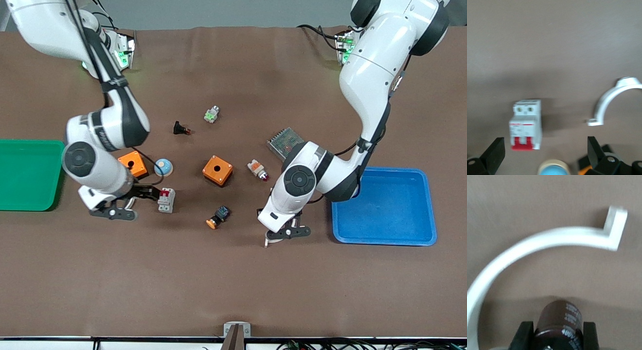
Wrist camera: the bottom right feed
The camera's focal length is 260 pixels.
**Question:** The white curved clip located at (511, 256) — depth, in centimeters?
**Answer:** 16 cm.

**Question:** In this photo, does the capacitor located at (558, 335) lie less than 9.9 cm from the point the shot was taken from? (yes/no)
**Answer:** No.

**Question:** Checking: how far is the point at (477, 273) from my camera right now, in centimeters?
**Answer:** 19 cm.

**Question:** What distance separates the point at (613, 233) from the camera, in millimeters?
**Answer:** 151 mm.

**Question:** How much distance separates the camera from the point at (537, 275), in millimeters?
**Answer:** 187 mm.

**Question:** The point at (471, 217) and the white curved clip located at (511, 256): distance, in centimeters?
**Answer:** 5 cm.

